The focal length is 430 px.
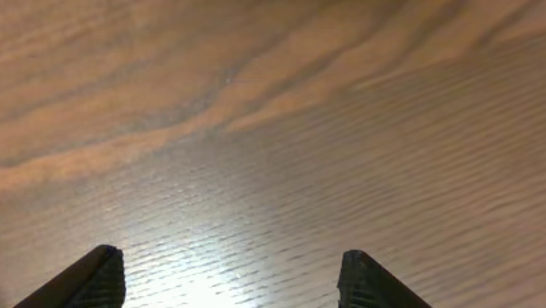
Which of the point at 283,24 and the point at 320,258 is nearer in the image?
the point at 283,24

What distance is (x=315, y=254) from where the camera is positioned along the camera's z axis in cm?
24.9

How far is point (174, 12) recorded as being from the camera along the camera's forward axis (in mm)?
224

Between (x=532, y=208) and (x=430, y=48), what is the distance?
10.5cm

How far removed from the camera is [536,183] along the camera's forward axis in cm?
24.9

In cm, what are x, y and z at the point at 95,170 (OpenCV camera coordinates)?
(-10.1, 0.9, 23.5)

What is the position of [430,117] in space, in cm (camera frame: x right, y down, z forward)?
(8.5, -2.0, 24.0)

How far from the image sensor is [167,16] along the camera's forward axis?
224 mm

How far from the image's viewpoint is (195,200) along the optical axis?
24.1 centimetres

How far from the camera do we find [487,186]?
24.7cm

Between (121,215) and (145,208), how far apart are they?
14 mm

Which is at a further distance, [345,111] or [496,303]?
[496,303]

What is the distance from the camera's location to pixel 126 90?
229 millimetres

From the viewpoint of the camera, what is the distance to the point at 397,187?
0.805 feet

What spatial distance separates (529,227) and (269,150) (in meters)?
0.15

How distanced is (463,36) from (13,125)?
25.3 cm

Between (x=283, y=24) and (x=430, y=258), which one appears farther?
(x=430, y=258)

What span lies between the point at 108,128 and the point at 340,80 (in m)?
0.13

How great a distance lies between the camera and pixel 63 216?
0.782ft

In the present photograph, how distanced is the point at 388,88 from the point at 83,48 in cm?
16.9

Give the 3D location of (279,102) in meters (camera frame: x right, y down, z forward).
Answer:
(0.003, -0.029, 0.235)
